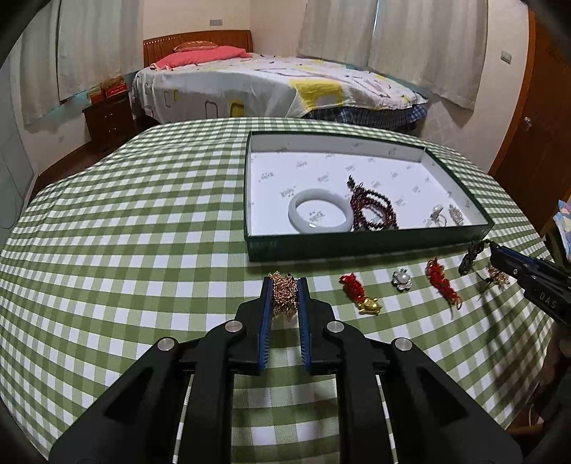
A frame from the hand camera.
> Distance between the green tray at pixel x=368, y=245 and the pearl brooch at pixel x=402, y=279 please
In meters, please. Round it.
0.05 m
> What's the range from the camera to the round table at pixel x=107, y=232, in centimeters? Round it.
19 cm
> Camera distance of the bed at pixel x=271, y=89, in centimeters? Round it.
51 cm
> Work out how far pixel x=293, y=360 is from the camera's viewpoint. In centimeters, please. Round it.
13 cm
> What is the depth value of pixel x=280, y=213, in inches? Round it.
9 in
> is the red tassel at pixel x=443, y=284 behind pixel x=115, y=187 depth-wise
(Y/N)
N
